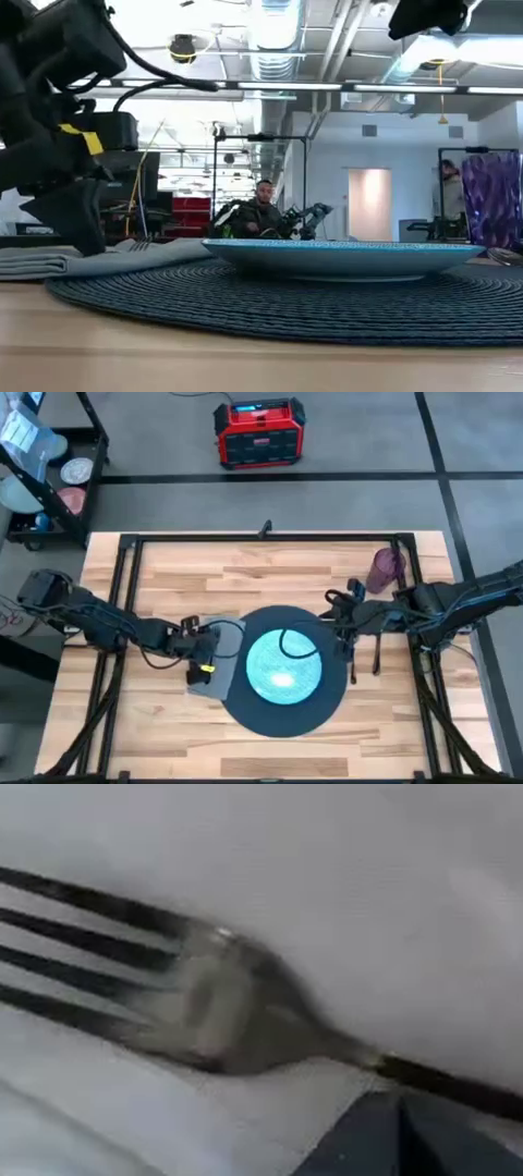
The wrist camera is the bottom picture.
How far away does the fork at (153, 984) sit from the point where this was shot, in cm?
12.5 centimetres

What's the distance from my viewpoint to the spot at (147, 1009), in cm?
12.5 centimetres

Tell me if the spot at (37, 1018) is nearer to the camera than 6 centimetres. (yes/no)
no

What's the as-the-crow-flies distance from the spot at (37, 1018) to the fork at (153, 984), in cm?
2.3 centimetres

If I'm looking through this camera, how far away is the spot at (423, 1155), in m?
0.083 metres

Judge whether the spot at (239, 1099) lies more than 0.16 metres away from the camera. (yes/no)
no

